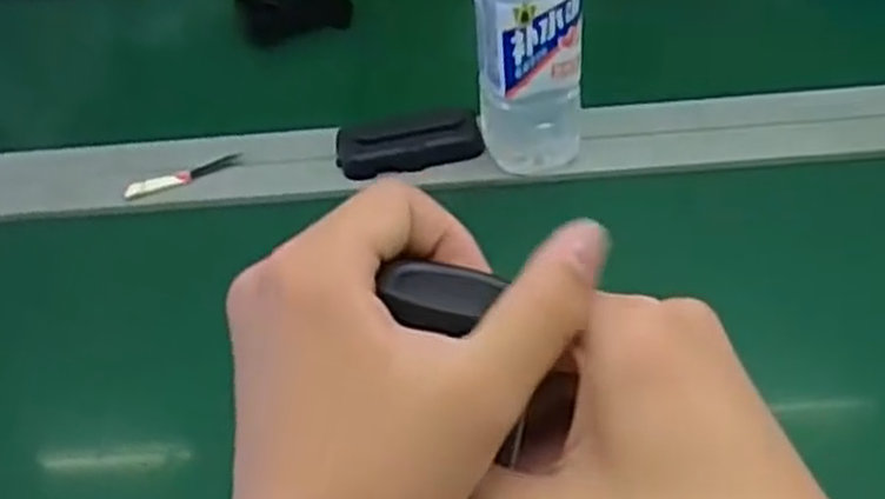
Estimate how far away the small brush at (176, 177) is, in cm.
70.5
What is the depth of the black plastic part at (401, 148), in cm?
69.5
